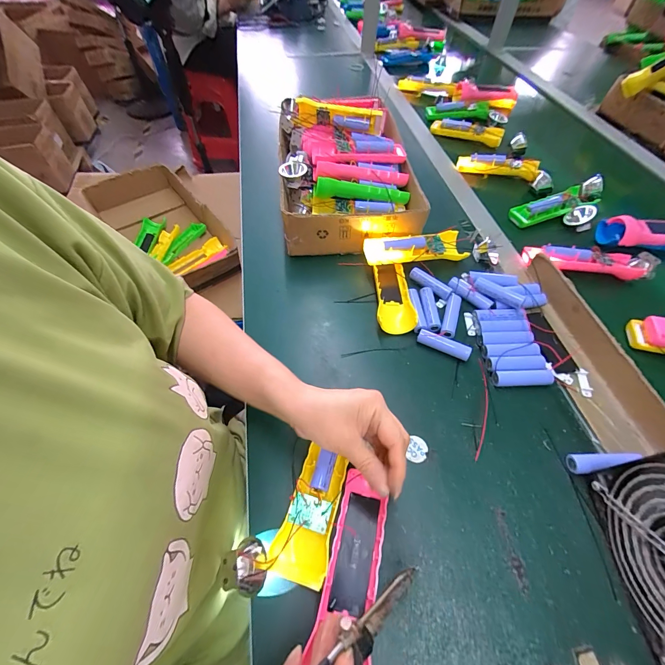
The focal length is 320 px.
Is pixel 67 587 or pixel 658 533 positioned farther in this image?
pixel 658 533

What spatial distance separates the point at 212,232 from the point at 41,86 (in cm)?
198.5

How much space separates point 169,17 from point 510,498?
1745 millimetres

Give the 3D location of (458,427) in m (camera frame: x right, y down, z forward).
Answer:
(0.140, 0.105, 0.357)

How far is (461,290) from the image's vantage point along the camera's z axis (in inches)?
17.80

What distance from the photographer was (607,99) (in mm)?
752

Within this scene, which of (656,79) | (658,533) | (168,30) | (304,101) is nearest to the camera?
(658,533)

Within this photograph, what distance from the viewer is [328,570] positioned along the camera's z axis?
265 mm

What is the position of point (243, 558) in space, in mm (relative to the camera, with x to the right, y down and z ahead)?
(-76, 194, 275)

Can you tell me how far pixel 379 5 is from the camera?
1.382 m

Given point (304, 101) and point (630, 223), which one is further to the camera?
point (304, 101)

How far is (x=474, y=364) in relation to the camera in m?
0.406

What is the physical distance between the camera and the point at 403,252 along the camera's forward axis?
0.468 meters

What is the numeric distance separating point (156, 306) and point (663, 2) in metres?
1.628

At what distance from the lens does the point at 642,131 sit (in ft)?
2.341

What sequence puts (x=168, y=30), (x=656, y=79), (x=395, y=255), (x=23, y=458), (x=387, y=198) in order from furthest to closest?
(x=168, y=30)
(x=656, y=79)
(x=387, y=198)
(x=395, y=255)
(x=23, y=458)

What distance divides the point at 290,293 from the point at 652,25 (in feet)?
4.702

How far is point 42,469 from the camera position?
15.1cm

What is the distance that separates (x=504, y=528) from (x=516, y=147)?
735mm

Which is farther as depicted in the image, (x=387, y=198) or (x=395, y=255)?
(x=387, y=198)

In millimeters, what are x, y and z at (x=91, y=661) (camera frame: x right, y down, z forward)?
(-115, 157, 153)

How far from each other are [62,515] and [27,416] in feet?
0.166

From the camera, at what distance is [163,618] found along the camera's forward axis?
0.189 metres
